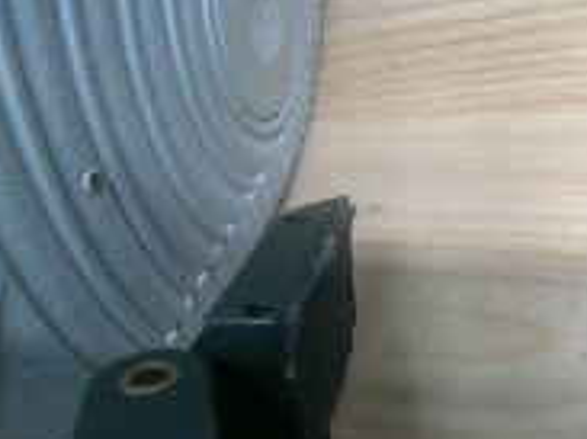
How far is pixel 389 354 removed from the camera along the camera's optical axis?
11.3 cm

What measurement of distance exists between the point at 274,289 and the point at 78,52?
0.03m

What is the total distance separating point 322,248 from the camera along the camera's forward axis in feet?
0.28

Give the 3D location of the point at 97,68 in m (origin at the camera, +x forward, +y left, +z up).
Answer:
(0.086, 0.022, 0.017)

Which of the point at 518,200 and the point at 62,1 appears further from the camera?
the point at 518,200

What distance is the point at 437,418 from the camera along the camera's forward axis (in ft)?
0.34

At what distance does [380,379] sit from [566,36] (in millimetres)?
83

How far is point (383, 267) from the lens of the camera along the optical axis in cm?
12.3

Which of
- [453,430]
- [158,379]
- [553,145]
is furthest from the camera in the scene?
[553,145]

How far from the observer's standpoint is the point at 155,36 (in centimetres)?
9.6

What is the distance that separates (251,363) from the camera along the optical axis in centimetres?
7.0

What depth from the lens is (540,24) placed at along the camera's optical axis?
0.14 m

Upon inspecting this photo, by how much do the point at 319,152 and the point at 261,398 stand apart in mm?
78

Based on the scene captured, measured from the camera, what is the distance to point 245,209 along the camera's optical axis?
4.80 inches

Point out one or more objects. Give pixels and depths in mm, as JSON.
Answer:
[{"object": "ribbed sneaker sole", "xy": [8, 81], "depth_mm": 73}]

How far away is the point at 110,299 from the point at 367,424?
44 millimetres

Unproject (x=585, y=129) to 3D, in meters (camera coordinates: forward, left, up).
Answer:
(0.126, -0.056, 0.017)

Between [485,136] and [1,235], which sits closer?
[1,235]
